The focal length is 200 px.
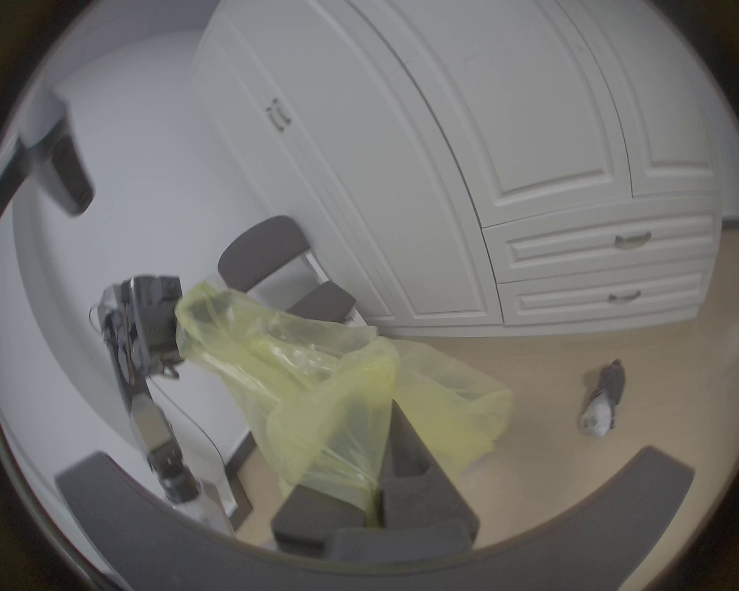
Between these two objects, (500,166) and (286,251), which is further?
(286,251)

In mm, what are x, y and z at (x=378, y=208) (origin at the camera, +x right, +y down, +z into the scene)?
(29, -267, 573)

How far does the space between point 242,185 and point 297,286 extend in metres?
0.636

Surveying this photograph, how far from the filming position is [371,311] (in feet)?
3.173

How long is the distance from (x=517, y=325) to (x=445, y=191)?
20.24 inches

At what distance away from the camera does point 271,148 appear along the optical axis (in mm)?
582

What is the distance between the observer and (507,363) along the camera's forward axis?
1.906ft

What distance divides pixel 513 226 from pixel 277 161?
79.8 centimetres

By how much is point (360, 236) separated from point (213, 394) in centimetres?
98.3

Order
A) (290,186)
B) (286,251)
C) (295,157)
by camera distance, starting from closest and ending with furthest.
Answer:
(295,157) → (290,186) → (286,251)

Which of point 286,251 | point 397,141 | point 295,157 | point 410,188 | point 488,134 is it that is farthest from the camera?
point 286,251

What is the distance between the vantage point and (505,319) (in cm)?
60.1

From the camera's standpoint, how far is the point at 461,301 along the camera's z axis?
25.78 inches

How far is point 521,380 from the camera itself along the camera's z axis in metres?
0.504

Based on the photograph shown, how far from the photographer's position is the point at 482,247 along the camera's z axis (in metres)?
0.492

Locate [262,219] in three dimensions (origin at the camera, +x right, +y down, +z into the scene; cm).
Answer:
(-53.8, -38.8, 89.1)

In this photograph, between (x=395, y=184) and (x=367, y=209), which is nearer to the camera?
(x=395, y=184)

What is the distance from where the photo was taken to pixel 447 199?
45.6 cm

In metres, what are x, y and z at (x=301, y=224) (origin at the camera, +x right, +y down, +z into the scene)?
(-0.285, -0.303, 0.780)

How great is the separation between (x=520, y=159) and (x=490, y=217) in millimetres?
155

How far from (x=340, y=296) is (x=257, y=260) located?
407 millimetres

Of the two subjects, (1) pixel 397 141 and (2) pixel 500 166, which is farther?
(1) pixel 397 141

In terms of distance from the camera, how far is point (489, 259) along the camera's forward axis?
19.91 inches
